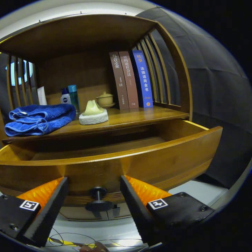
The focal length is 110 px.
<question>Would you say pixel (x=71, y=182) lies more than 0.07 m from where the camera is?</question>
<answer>Yes.</answer>
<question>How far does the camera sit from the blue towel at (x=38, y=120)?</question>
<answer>Roughly 21.5 cm from the viewpoint.</answer>
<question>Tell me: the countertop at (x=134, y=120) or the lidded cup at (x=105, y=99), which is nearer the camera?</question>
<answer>The countertop is in front.</answer>
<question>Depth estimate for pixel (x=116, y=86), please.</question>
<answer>I'd estimate 39.3 cm.</answer>
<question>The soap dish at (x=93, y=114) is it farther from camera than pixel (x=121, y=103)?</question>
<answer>No.</answer>
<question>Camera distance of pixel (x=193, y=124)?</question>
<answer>That's 24.9 cm.</answer>
